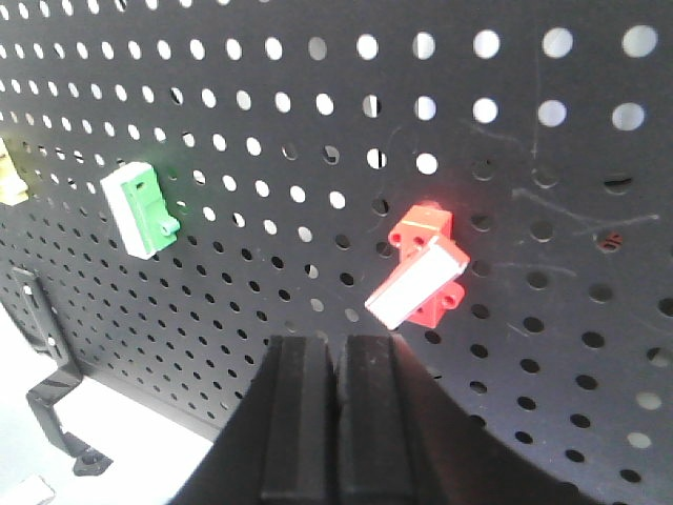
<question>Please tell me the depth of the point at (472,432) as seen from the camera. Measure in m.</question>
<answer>About 0.077 m</answer>
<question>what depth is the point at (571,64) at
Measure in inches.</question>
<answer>About 4.9 in</answer>
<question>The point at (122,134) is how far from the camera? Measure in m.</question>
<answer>About 0.223 m</answer>
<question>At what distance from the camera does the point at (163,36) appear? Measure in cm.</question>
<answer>About 18.1 cm</answer>
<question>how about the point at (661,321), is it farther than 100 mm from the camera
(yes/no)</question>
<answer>Yes</answer>
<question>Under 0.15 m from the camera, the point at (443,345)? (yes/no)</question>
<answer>No</answer>
